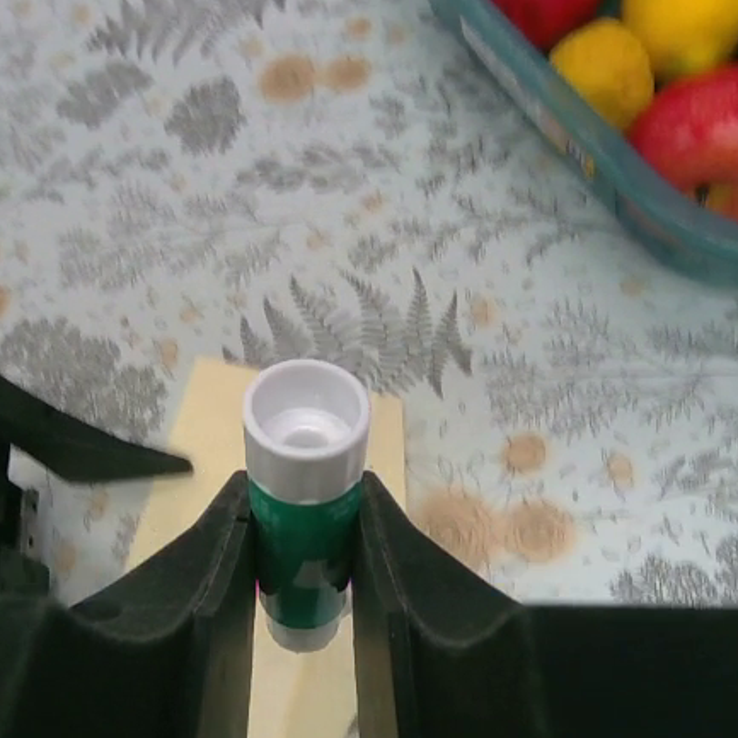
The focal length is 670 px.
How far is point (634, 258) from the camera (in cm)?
35.7
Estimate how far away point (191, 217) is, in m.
0.430
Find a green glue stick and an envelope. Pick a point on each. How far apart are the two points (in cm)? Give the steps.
Green glue stick: at (307, 408), depth ≈ 10.5 cm
Envelope: at (304, 691), depth ≈ 32.7 cm
Difference in the image plane ≈ 14.2 cm
Depth difference = 32.7 - 10.5 = 22.2 cm
Distance = √(difference in the image plane² + depth difference²) = √(14.2² + 22.2²) = 26.4 cm
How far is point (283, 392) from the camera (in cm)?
10.4
